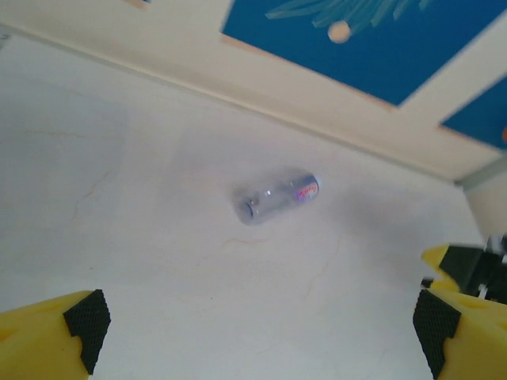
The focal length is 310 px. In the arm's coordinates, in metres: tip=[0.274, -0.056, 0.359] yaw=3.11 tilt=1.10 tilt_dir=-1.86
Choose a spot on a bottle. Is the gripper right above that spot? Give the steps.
Bottle: at (257, 206)
Where the gripper would land: (127, 371)
Offset right in the image ~ 0.152 m
Offset up in the image ~ 0.242 m
Image right, in the arm's axes = (cos(yaw), sin(yaw)) = (cos(3.11), sin(3.11)) = (-1.000, 0.032)
Image up, in the arm's axes = (-sin(yaw), cos(yaw)) = (-0.032, -1.000)
Move = offset right * image right + offset up * image up = 0.152 * (-1.000, 0.032) + 0.242 * (-0.032, -1.000) = (-0.160, -0.237) m
Goal = tip + move = (0.274, -0.056) + (-0.160, -0.237) = (0.114, -0.293) m
Distance to move = sqrt((-0.160)**2 + (-0.237)**2) = 0.286 m
Lined up (within 0.02 m)? 0.286 >= 0.02, so no
